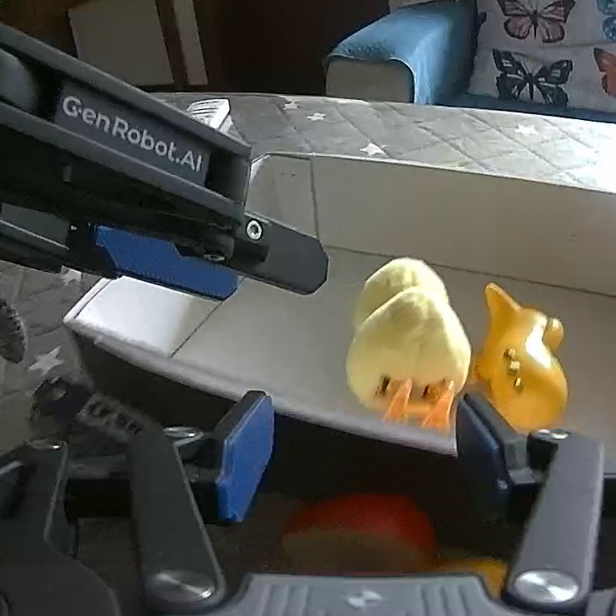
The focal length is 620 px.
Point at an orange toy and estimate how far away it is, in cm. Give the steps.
Position in the image: (523, 354)
Edges: (478, 353), (562, 366)
Span in pixels = √((562 − 478)² + (366 − 353)²) = 85 px
Actual span ≈ 3.7 cm
Distance = focal length × actual span / span in pixels = 620 × 3.7 / 85 = 27.0 cm
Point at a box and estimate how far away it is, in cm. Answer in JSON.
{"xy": [531, 212], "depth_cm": 34.9}
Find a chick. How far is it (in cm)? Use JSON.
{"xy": [406, 338], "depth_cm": 26.0}
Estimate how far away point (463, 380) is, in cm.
25.8
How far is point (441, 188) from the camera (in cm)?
36.6
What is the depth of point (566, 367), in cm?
30.2
